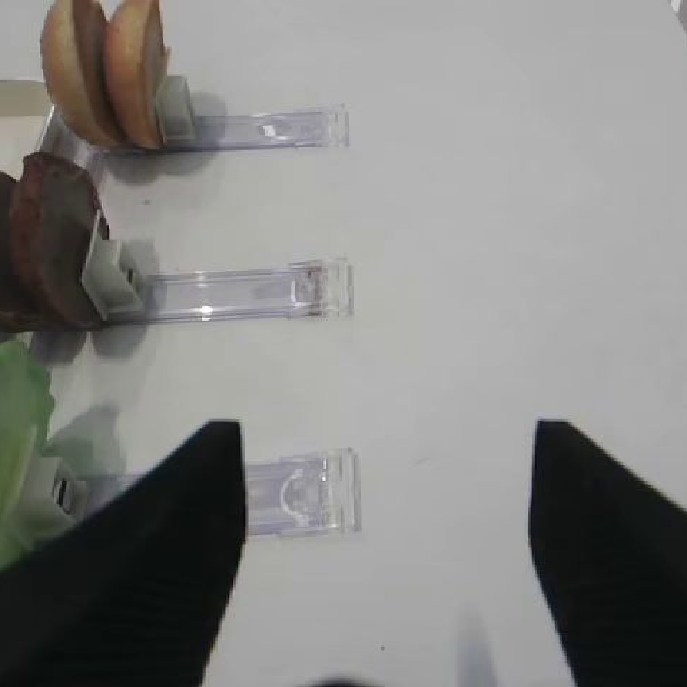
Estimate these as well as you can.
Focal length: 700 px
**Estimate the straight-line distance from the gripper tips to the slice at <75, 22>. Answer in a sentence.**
Measured at the fingertips, my distance to the slice at <75, 22> is 0.341 metres.

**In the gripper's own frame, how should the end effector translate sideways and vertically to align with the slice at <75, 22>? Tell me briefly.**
It's 0.159 metres to the left and 0.078 metres up.

